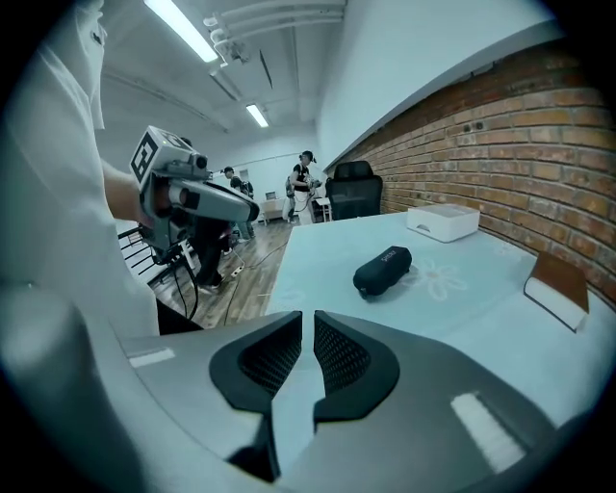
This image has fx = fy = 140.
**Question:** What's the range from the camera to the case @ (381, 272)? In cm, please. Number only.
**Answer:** 23.7

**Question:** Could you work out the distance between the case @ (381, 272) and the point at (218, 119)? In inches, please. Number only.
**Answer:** 204.8

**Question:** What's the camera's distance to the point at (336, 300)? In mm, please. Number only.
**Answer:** 259

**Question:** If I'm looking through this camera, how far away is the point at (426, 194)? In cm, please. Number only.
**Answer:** 74.3

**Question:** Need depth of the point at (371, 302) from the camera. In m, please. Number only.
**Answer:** 0.239

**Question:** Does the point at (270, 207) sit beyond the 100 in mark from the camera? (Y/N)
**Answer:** Y

